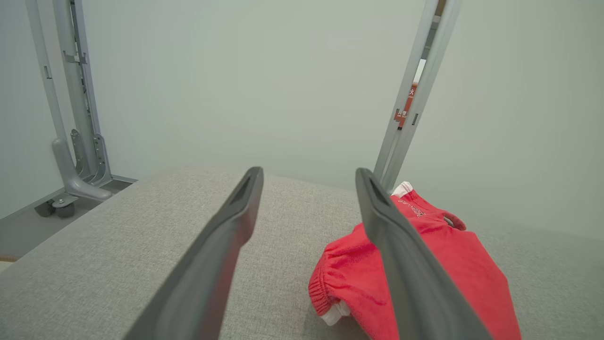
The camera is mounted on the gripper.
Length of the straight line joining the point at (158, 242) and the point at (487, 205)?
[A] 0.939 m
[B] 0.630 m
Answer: A
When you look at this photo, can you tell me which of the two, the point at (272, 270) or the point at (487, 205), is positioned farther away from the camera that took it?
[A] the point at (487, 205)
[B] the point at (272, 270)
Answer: A
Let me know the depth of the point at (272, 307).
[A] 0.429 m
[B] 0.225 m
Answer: B
